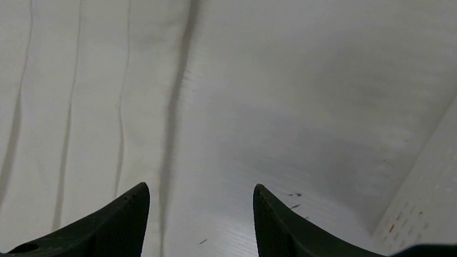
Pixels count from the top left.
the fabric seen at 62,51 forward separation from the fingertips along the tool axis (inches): 5.0
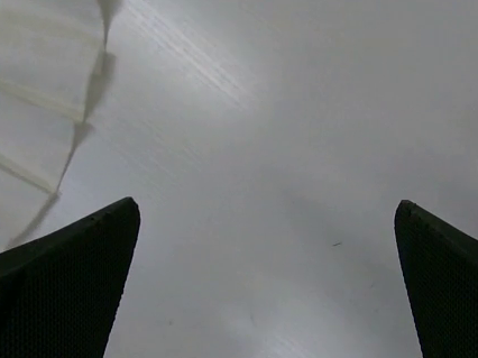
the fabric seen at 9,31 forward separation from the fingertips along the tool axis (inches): 9.1
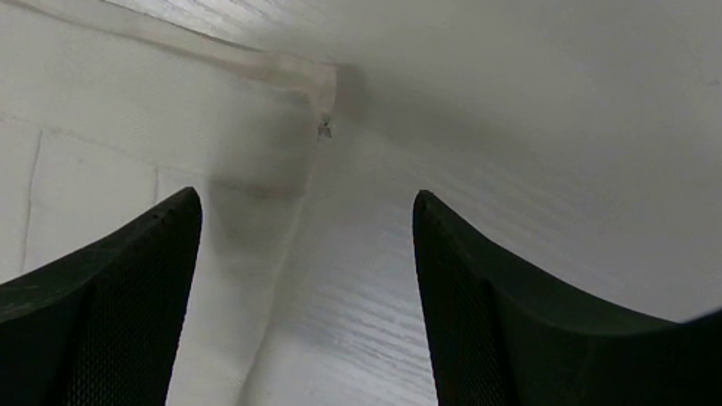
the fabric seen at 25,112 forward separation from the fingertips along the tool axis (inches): 1.1
